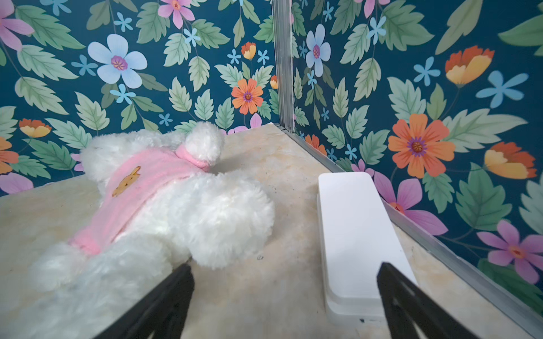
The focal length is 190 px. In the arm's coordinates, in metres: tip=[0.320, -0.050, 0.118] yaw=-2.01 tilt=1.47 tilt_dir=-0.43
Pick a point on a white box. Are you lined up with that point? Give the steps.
White box: at (352, 228)
Where the gripper would land if lowered straight down: below the picture
Offset right in the picture ≈ 0.064 m
Offset up in the picture ≈ 0.073 m
Picture right, in the arm's axes = (cos(yaw), sin(yaw)) = (cos(-2.01), sin(-2.01)) = (-0.425, -0.905)
Picture up, in the arm's axes = (-sin(yaw), cos(yaw)) = (0.905, -0.425)
Move = offset right · picture right + offset up · picture up = 0.064 · (-0.425, -0.905) + 0.073 · (0.905, -0.425) = (0.039, -0.089) m
Goal = tip + move = (0.320, -0.050) + (0.039, -0.089) = (0.359, -0.139) m
Length of the move = √(0.039² + (-0.089)²) = 0.097 m
Lined up (within 0.02 m)? 0.097 ≥ 0.02, so no
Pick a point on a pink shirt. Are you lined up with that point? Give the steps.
Pink shirt: at (137, 188)
Where the gripper would land if lowered straight down: below the picture
Offset right in the picture ≈ -0.139 m
Offset up in the picture ≈ 0.086 m
Picture right, in the arm's axes = (cos(yaw), sin(yaw)) = (cos(-2.01), sin(-2.01)) = (-0.425, -0.905)
Picture up, in the arm's axes = (-sin(yaw), cos(yaw)) = (0.905, -0.425)
Move = offset right · picture right + offset up · picture up = -0.139 · (-0.425, -0.905) + 0.086 · (0.905, -0.425) = (0.137, 0.089) m
Goal = tip + move = (0.320, -0.050) + (0.137, 0.089) = (0.457, 0.039) m
Length of the move = √(0.137² + 0.089²) = 0.163 m
Lined up (within 0.02 m)? 0.163 ≥ 0.02, so no
